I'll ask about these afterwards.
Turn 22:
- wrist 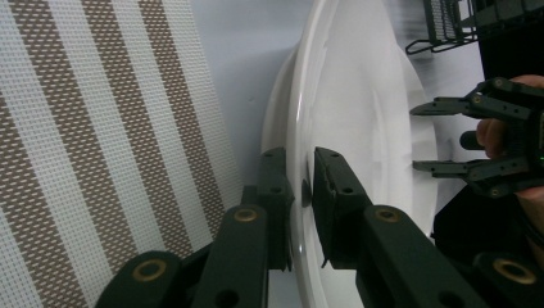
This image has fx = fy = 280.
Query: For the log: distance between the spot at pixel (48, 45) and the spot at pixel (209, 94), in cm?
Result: 6.9cm.
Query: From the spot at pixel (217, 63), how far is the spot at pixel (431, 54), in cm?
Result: 30.0cm.
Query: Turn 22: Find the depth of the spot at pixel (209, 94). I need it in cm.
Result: 15.0cm.
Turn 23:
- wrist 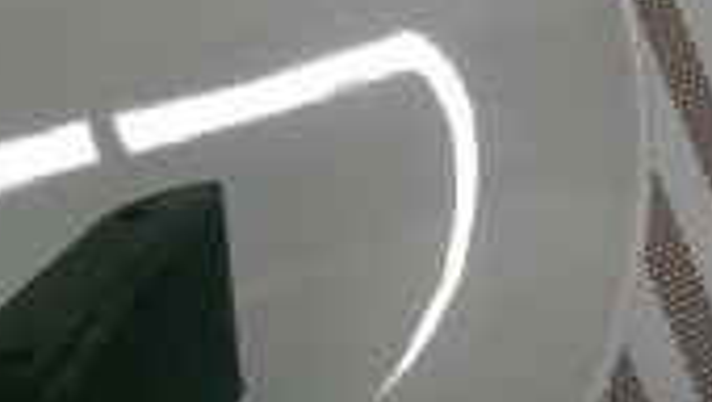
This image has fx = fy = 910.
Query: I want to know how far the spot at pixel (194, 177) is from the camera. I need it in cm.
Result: 14.6cm.
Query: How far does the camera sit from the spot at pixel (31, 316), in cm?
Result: 7.4cm.
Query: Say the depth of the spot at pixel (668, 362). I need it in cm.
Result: 16.8cm.
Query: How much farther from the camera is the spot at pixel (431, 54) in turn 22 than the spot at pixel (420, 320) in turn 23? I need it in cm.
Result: 18.9cm.
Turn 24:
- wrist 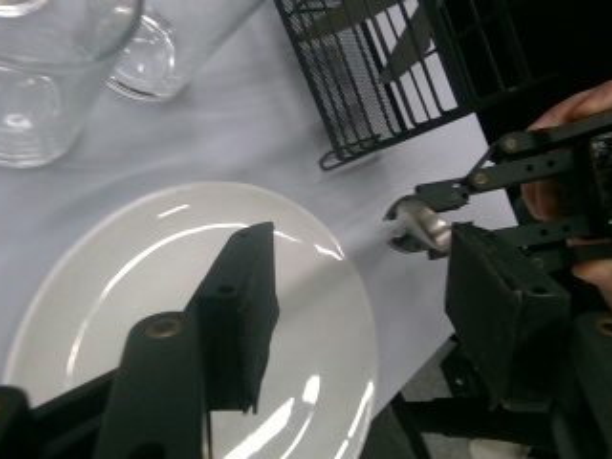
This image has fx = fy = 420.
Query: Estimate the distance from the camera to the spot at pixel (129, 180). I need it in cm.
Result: 22.9cm.
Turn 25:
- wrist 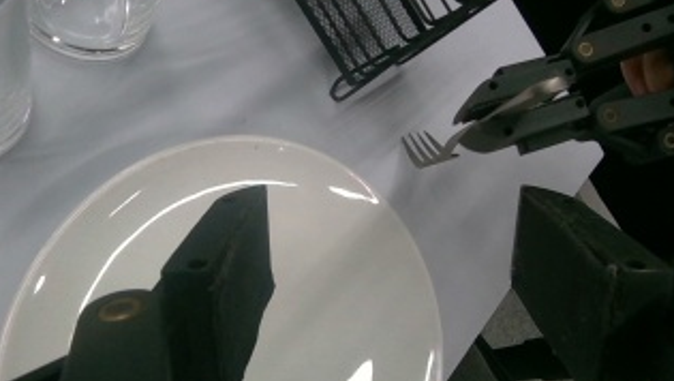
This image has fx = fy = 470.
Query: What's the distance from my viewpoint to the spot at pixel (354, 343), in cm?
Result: 25.3cm.
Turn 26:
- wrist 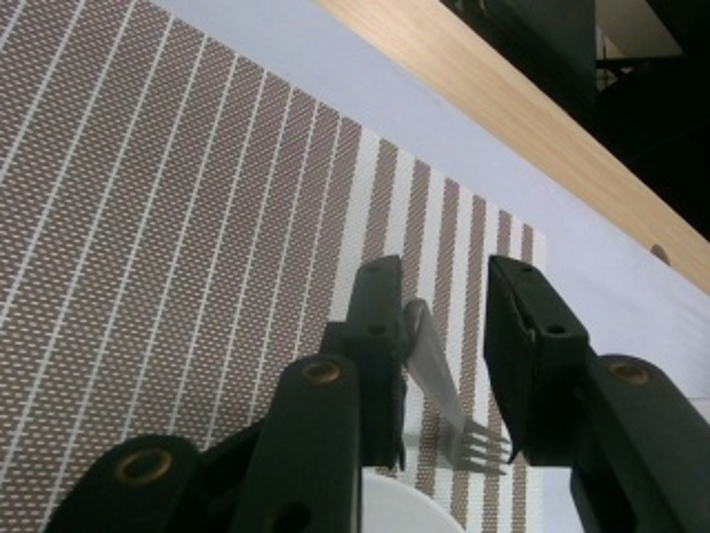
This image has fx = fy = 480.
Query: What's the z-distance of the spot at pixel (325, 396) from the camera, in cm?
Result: 6.6cm.
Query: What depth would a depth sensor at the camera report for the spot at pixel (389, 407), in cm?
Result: 7.8cm.
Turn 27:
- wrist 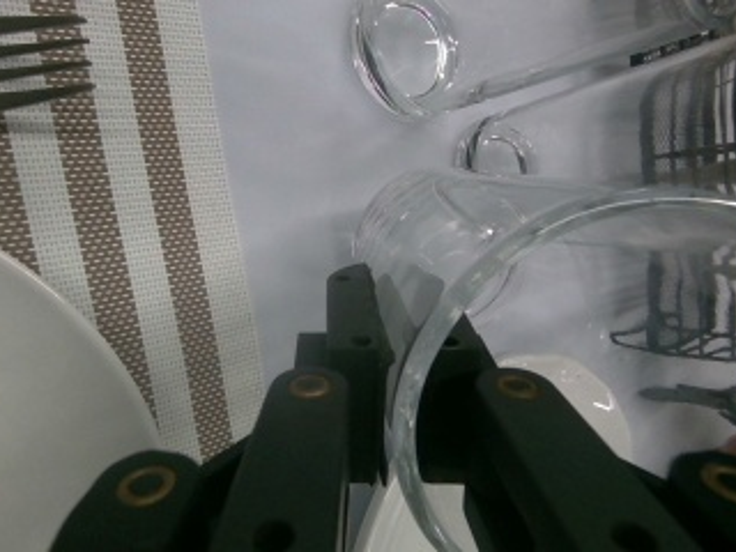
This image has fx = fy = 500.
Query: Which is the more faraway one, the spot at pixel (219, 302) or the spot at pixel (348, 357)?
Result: The spot at pixel (219, 302).
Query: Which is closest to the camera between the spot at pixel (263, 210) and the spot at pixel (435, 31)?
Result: The spot at pixel (263, 210).
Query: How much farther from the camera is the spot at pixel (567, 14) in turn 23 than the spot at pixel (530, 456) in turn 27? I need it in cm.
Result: 10.1cm.
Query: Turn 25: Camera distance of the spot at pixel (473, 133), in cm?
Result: 16.7cm.
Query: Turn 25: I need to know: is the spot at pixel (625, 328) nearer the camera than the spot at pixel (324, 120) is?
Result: Yes.
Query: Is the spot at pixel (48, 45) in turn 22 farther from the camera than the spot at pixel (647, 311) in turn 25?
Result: Yes.
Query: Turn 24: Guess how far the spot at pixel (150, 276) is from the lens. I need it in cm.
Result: 21.6cm.
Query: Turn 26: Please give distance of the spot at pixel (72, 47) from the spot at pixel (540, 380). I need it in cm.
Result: 17.7cm.
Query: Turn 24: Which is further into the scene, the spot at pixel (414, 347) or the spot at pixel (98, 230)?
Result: The spot at pixel (414, 347).
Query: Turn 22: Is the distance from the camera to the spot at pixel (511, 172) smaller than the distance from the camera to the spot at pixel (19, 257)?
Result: No.
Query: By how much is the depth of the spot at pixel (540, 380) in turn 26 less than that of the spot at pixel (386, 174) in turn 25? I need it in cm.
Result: 23.0cm.
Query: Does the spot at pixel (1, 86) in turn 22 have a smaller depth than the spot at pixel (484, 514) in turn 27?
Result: No.
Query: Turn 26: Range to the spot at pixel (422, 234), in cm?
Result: 24.2cm.
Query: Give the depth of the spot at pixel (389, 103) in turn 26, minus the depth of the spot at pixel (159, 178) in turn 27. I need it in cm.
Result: 9.7cm.
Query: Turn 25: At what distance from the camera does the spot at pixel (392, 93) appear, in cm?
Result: 32.2cm.
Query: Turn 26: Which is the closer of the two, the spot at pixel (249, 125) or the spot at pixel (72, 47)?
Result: The spot at pixel (72, 47).
